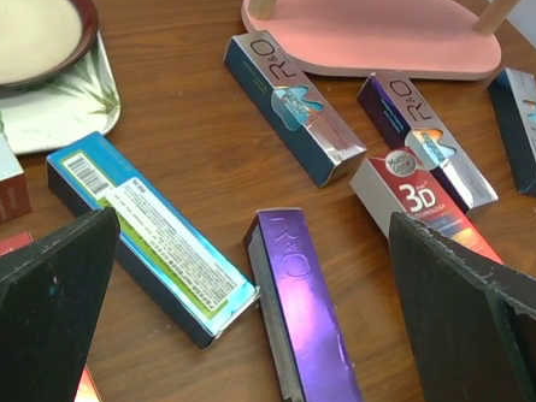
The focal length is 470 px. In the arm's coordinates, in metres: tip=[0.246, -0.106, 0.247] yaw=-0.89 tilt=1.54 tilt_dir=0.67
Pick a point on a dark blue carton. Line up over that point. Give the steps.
Dark blue carton: pixel (294, 106)
Going straight down, the gripper lands at: (170, 389)
Offset right in the picture ≈ 0.085 m
Offset up in the picture ≈ 0.256 m
Picture right, in the arm's axes = (cos(yaw), sin(yaw)) = (cos(-0.89), sin(-0.89)) = (0.629, -0.777)
Picture up, in the arm's axes = (-sin(yaw), cos(yaw)) = (0.777, 0.629)
Move = offset right × picture right + offset up × picture up = 0.085 × (0.629, -0.777) + 0.256 × (0.777, 0.629) = (0.252, 0.095) m
Goal = tip + move = (0.246, -0.106) + (0.252, 0.095) = (0.498, -0.011) m
Distance to move = √(0.252² + 0.095²) = 0.269 m
Already lined up (within 0.02 m)? 0.269 ≥ 0.02, so no
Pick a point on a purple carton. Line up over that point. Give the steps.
Purple carton: pixel (306, 321)
Going straight down, the gripper lands at: (170, 389)
Offset right in the picture ≈ 0.086 m
Offset up in the picture ≈ 0.040 m
Picture right, in the arm's axes = (cos(yaw), sin(yaw)) = (cos(-0.89), sin(-0.89)) = (0.629, -0.777)
Picture up, in the arm's axes = (-sin(yaw), cos(yaw)) = (0.777, 0.629)
Move = offset right × picture right + offset up × picture up = 0.086 × (0.629, -0.777) + 0.040 × (0.777, 0.629) = (0.085, -0.042) m
Goal = tip + move = (0.246, -0.106) + (0.085, -0.042) = (0.331, -0.148) m
Distance to move = √(0.085² + (-0.042)²) = 0.095 m
Already lined up (within 0.02 m)? 0.095 ≥ 0.02, so no
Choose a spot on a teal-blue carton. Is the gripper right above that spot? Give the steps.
Teal-blue carton: pixel (155, 241)
Going straight down, the gripper lands at: (170, 389)
Offset right in the picture ≈ -0.026 m
Offset up in the picture ≈ 0.090 m
Picture right, in the arm's axes = (cos(yaw), sin(yaw)) = (cos(-0.89), sin(-0.89)) = (0.629, -0.777)
Picture up, in the arm's axes = (-sin(yaw), cos(yaw)) = (0.777, 0.629)
Move = offset right × picture right + offset up × picture up = -0.026 × (0.629, -0.777) + 0.090 × (0.777, 0.629) = (0.054, 0.077) m
Goal = tip + move = (0.246, -0.106) + (0.054, 0.077) = (0.300, -0.029) m
Distance to move = √(0.054² + 0.077²) = 0.094 m
Lined up (within 0.02 m)? 0.094 ≥ 0.02, so no
